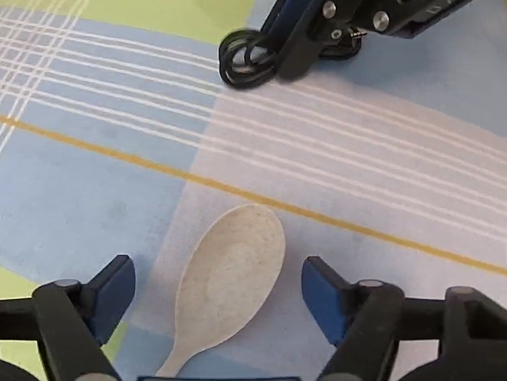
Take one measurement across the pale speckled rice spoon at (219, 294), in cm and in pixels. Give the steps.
Actual size: about 3.2 cm
Edge pixels: (182, 275), (256, 314)
Size in pixels = sqrt((256 - 182)^2 + (314 - 275)^2) = 84 px
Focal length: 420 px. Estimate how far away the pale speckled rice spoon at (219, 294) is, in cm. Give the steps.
Distance = focal length * actual size / size in pixels = 420 * 3.2 / 84 = 16.0 cm
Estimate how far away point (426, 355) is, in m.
0.15
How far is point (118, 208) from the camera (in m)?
0.18
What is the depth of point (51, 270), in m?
0.17
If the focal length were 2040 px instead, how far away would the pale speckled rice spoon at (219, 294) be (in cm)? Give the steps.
Distance = focal length * actual size / size in pixels = 2040 * 3.2 / 84 = 77.7 cm
